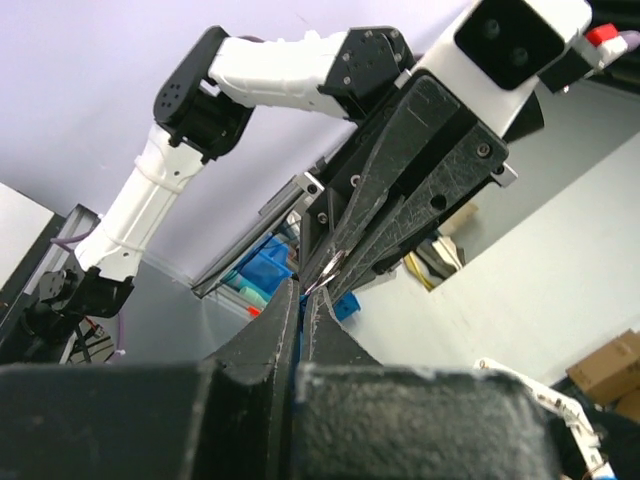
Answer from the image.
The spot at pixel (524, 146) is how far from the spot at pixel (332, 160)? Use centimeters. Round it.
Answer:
321 cm
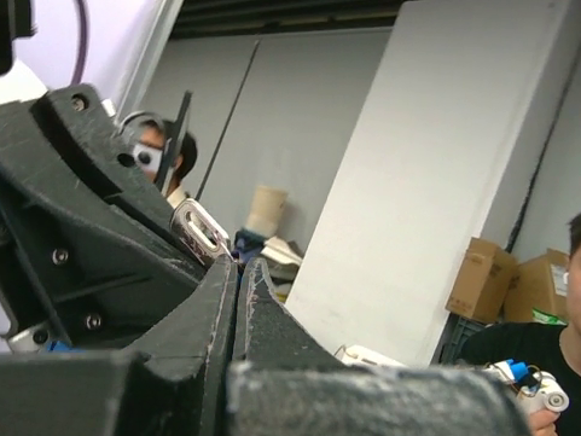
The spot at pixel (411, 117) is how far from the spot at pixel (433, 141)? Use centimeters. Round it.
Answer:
20 cm
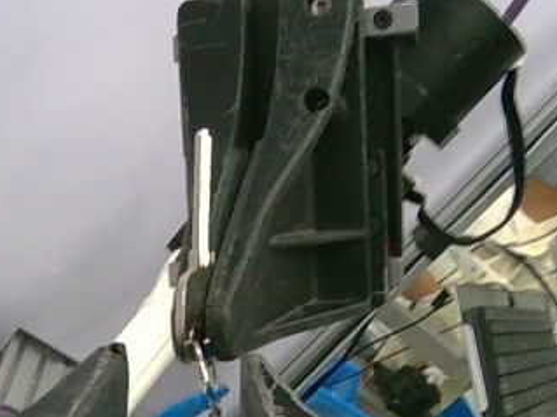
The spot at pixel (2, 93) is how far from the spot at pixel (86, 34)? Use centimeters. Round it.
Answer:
11 cm
